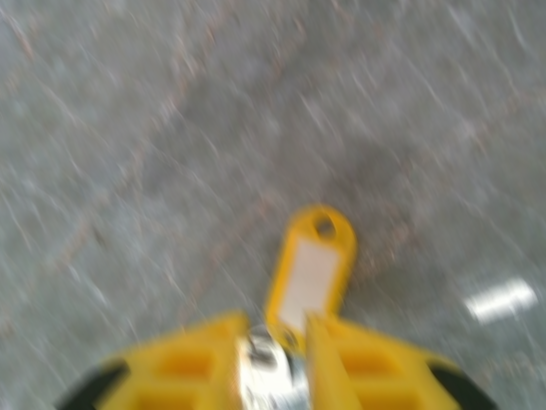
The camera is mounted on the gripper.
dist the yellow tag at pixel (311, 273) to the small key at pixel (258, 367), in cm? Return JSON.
{"estimate_cm": 4.0}
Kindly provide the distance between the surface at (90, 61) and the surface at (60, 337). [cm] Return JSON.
{"estimate_cm": 11.3}
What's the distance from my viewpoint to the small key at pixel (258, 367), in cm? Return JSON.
{"estimate_cm": 11.5}
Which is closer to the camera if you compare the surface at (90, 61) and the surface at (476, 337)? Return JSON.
{"estimate": "surface at (476, 337)"}
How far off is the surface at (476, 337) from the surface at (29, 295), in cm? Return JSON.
{"estimate_cm": 17.2}
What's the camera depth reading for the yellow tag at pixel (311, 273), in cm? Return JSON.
{"estimate_cm": 10.7}
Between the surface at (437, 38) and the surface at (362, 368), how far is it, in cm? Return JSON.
{"estimate_cm": 9.0}
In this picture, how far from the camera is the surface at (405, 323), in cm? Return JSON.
{"estimate_cm": 10.3}
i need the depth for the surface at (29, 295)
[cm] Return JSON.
{"estimate_cm": 14.3}
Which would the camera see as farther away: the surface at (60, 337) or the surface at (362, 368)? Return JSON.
{"estimate": "surface at (60, 337)"}
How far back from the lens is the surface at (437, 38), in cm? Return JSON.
{"estimate_cm": 9.4}
